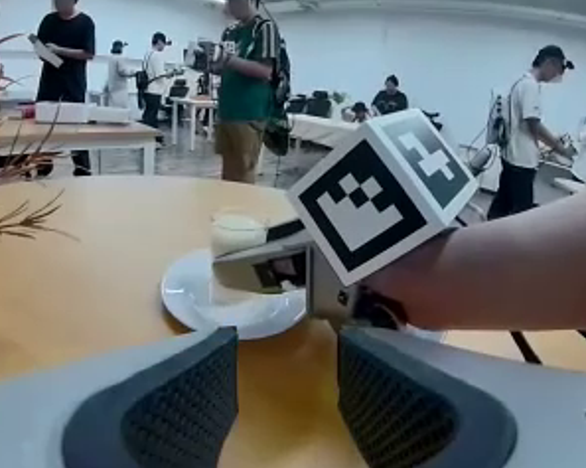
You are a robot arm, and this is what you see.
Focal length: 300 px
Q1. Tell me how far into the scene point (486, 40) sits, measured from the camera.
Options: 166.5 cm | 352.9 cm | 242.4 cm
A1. 352.9 cm

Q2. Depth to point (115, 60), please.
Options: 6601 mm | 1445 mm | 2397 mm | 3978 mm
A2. 3978 mm

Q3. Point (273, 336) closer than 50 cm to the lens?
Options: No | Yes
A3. Yes

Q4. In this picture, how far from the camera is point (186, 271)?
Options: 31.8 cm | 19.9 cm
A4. 31.8 cm

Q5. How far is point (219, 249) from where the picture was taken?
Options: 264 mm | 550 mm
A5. 264 mm

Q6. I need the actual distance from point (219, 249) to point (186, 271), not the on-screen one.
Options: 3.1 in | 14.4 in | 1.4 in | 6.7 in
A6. 3.1 in

